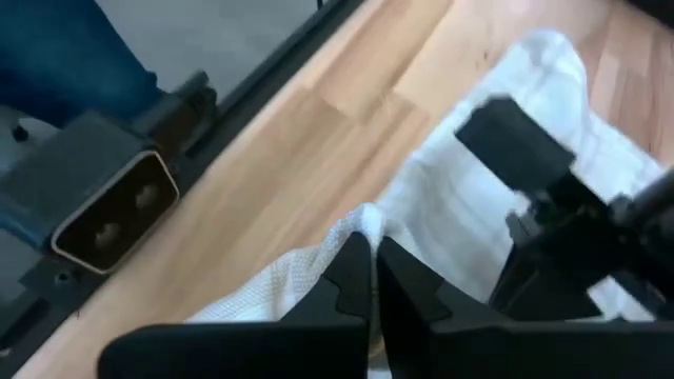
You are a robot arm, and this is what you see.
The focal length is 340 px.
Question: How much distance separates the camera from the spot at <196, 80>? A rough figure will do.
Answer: Roughly 146 mm from the viewpoint.

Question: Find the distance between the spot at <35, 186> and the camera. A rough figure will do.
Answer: Approximately 100 mm.

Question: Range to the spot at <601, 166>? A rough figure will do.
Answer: 236 mm or so.

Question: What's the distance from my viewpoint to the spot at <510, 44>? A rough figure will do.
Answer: Its depth is about 271 mm.

